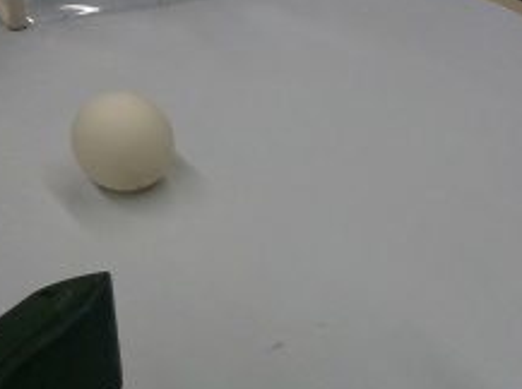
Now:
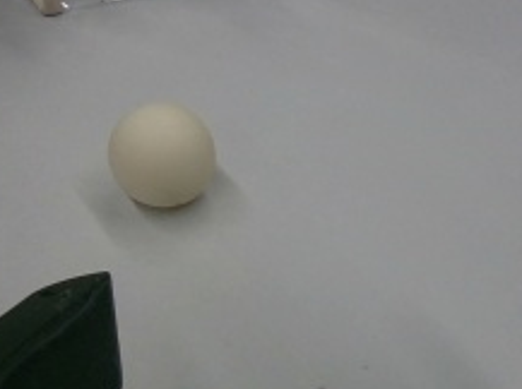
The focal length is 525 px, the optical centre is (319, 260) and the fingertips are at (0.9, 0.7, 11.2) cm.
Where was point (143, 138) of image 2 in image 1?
[104, 124]
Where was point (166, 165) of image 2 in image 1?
[126, 147]
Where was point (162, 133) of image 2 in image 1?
[122, 120]
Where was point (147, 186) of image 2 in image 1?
[109, 169]
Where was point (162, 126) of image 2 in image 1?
[123, 113]
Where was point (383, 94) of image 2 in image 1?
[341, 92]
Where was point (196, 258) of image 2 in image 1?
[158, 236]
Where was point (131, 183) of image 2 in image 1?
[92, 167]
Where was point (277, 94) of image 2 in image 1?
[237, 93]
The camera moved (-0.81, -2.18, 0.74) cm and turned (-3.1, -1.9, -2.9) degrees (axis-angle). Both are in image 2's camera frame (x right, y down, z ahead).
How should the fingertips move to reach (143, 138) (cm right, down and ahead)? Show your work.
In image 1: (104, 124)
Lens distortion: small
Corrected for the turn = (104, 124) rotated by (3.1, 1.9, 2.9) degrees = (129, 85)
Disparity in y = 85 − 138 = -53 px
Pixels from centre = 85 − 260 = -175 px
Depth = (focal length × move down − pixels from centre × move ahead) ÷ disparity = (525 × (-2.18) − (-175) × 0.74) ÷ (-53) = (-1144.5 − (-129.5)) ÷ (-53) = -1015 ÷ (-53) = 19.2 cm
Right of the camera = (x − centre x) × depth ÷ focal length = (143 − 319) × 19.2 ÷ 525 = -6.4 cm
Down from the camera = (y − centre y) × depth ÷ focal length = (138 − 260) × 19.2 ÷ 525 = -4.5 cm
Offset = (right, down, depth) − fingertips = (-6.4, -4.5, 19.2) − (0.9, 0.7, 11.2) = (-7.3, -5.2, 8.0) cm
Between the fingers? no
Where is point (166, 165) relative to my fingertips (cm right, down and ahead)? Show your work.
In image 1: (126, 147)
Lens distortion: small
Corrected for the turn = (126, 147) rotated by (3.1, 1.9, 2.9) degrees = (150, 109)
Disparity in y = 109 − 165 = -56 px
Pixels from centre = 109 − 260 = -151 px
Depth = (focal length × move down − pixels from centre × move ahead) ÷ disparity = (525 × (-2.18) − (-151) × 0.74) ÷ (-56) = (-1144.5 − (-111.74)) ÷ (-56) = -1032.76 ÷ (-56) = 18.4 cm
Right of the camera = (x − centre x) × depth ÷ focal length = (166 − 319) × 18.4 ÷ 525 = -5.4 cm
Down from the camera = (y − centre y) × depth ÷ focal length = (165 − 260) × 18.4 ÷ 525 = -3.3 cm
Offset = (right, down, depth) − fingertips = (-5.4, -3.3, 18.4) − (0.9, 0.7, 11.2) = (-6.3, -4.0, 7.2) cm
Between the fingers? no
